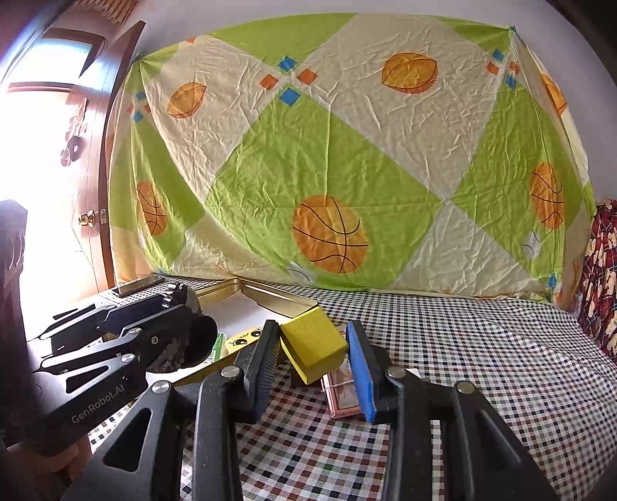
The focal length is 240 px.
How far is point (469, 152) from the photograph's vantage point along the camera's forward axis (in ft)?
1.20

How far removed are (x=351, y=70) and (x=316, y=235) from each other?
37.9cm

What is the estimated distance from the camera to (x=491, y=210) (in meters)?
0.38

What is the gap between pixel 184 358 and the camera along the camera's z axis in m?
0.15

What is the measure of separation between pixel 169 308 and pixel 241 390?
0.313 feet

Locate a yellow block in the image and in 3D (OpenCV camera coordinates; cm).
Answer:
(312, 347), at (0.1, 3.9, 10.7)

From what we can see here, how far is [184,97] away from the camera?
45.4cm

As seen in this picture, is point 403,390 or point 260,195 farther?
point 260,195

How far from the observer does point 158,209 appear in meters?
0.55

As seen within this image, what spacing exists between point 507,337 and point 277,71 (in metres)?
0.71

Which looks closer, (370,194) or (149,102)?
(370,194)

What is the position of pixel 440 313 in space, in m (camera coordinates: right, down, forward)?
(0.245, 0.090, 0.394)

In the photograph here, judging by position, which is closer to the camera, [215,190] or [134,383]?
[134,383]

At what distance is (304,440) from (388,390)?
0.481 feet

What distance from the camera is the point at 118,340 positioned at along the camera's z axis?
0.296 ft

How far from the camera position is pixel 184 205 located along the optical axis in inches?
21.44

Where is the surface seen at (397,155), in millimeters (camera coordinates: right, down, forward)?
(167, -215, 405)

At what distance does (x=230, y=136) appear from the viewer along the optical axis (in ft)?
1.51

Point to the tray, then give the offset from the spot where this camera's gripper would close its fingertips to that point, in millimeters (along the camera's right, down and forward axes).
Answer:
(278, 299), offset (-57, 21, 269)
